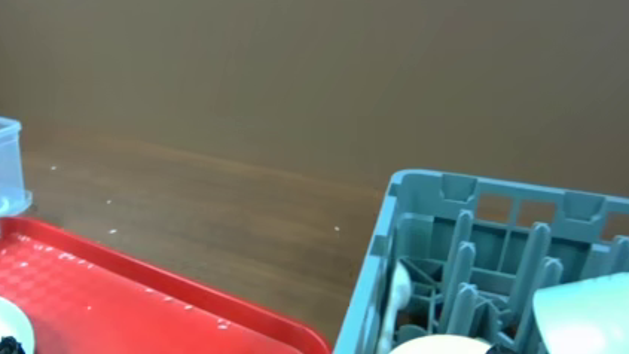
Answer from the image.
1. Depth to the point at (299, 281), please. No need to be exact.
Its depth is about 44 cm.
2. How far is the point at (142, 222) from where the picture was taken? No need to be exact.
The camera is 53 cm from the point at (142, 222).
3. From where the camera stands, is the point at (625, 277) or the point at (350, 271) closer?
I'd say the point at (625, 277).
